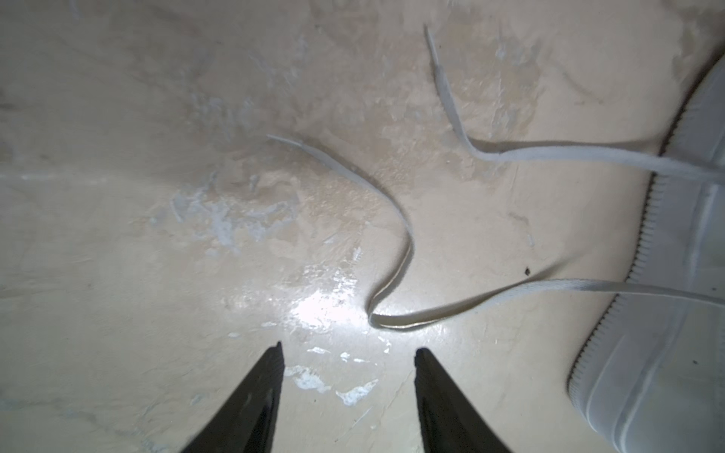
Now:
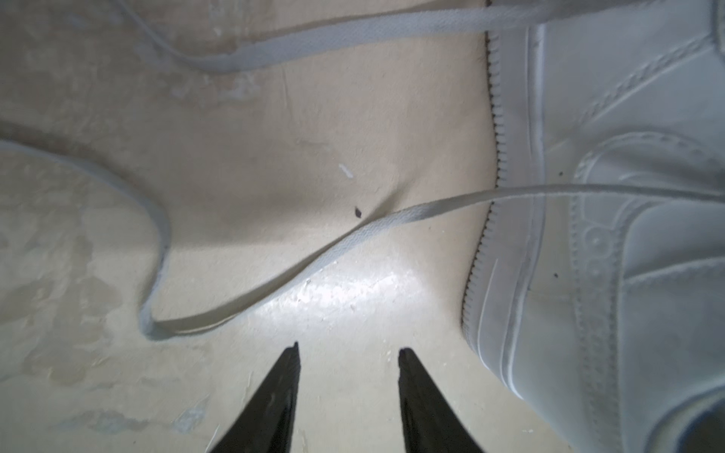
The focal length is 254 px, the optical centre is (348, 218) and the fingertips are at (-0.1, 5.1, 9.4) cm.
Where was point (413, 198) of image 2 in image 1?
[567, 271]
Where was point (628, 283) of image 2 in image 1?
out of view
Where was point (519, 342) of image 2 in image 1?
[642, 407]
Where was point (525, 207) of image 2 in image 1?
[664, 303]
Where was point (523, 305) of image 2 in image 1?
[652, 378]
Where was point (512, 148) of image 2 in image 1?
[657, 254]
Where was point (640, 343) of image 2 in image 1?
out of view
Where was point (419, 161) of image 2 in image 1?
[581, 245]
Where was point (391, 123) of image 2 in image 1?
[571, 215]
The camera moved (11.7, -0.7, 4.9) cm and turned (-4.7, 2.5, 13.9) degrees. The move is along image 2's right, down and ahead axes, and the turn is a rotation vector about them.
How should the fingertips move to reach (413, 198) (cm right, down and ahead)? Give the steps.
In image 1: (567, 271)
Lens distortion: small
Without the rotation = (567, 271) rotated by (4.7, -2.5, -13.9) degrees = (551, 198)
Disparity in x = 551 - 413 = 138 px
Pixels from centre = 551 - 348 = 203 px
Depth = (focal length * move right - pixels from centre * move ahead) / disparity = (254 * 11.7 - 203 * 4.9) / 138 = (2971.8 - 994.7) / 138 = 1977.1 / 138 = 14.3 cm
Right of the camera = (x - centre x) * depth / focal length = (413 - 348) * 14.3 / 254 = 3.7 cm
Down from the camera = (y - centre y) * depth / focal length = (198 - 218) * 14.3 / 254 = -1.1 cm
Offset = (right, down, depth) - fingertips = (3.7, -1.1, 14.3) - (-0.1, 5.1, 9.4) = (3.8, -6.2, 4.9) cm
Is that point where the fingertips would close? no
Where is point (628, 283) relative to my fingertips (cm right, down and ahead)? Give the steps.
In image 1: out of view, so can't triangulate
Depth by eye: about 8.9 cm
Right of the camera: about 9.9 cm
Down from the camera: about 2.1 cm
Offset = (right, down, depth) - fingertips = (9.9, 2.1, 8.9) - (-0.1, 5.1, 9.4) = (10.0, -3.0, -0.5) cm
Is that point where the fingertips would close? no
